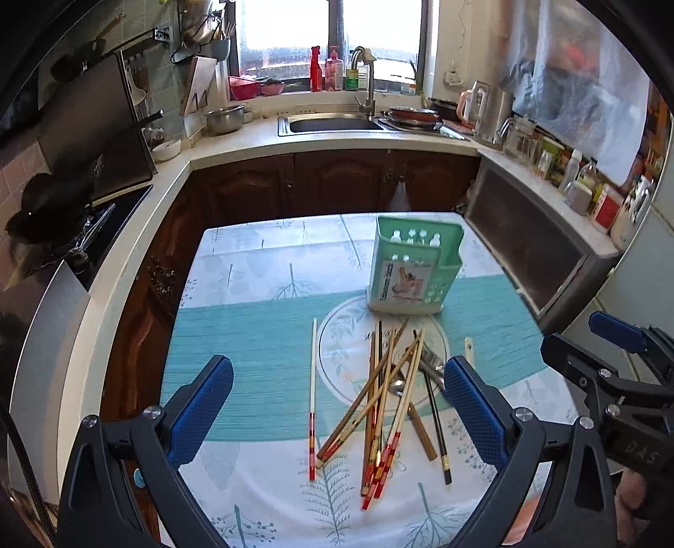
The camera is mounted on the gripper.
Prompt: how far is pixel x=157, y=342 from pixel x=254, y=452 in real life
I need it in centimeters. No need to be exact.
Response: Roughly 35 cm

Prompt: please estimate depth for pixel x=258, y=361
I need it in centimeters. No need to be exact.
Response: Roughly 35 cm

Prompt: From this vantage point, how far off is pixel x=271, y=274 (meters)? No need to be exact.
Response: Roughly 0.47 m

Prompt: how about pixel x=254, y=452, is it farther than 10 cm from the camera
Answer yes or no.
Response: Yes

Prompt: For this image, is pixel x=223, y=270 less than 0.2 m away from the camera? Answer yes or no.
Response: No

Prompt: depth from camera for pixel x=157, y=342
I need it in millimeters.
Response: Roughly 453 mm

